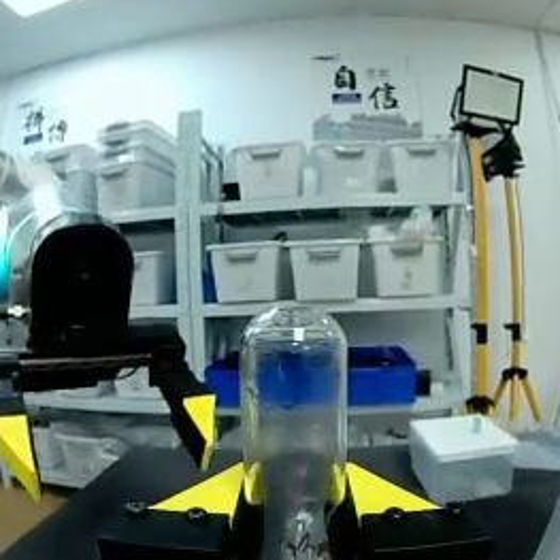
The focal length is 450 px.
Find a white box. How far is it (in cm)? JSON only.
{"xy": [324, 265], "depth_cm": 171.0}
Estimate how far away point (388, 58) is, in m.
2.277
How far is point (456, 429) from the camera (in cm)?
52.1
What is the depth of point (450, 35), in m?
2.248
